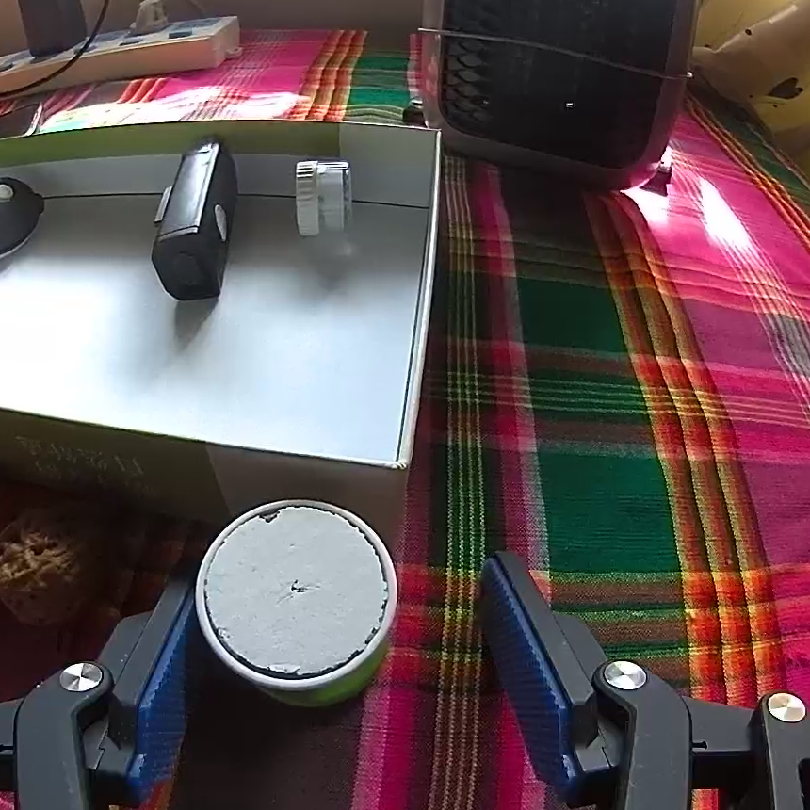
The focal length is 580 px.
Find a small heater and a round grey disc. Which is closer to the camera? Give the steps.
Small heater: at (557, 4), depth ≈ 17.5 cm
Round grey disc: at (295, 586), depth ≈ 9.3 cm
Compare the depths: 9.3 < 17.5
Closer: round grey disc
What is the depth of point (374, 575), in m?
0.094
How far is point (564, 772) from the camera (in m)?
0.064
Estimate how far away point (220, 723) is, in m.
0.106
